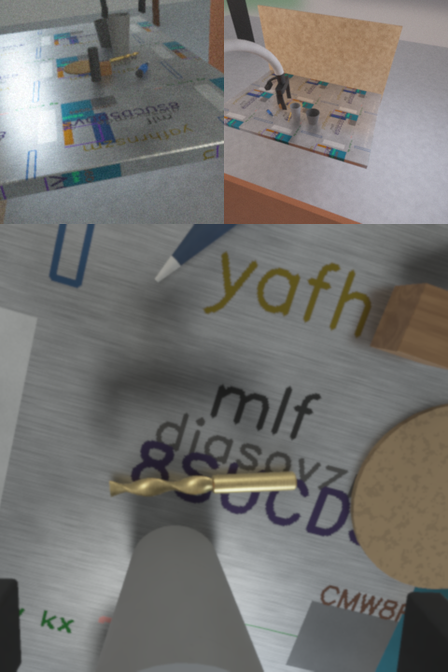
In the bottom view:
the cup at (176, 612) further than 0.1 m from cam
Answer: Yes
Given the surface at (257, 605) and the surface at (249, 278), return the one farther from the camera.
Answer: The surface at (257, 605)
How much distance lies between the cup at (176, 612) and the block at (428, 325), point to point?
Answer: 0.149 m
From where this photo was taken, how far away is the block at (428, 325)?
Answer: 0.205 m
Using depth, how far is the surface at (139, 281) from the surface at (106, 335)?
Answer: 0.028 m
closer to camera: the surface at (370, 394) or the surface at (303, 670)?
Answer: The surface at (370, 394)
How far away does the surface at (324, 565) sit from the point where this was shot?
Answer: 0.263 m
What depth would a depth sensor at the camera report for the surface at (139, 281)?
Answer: 0.212 m
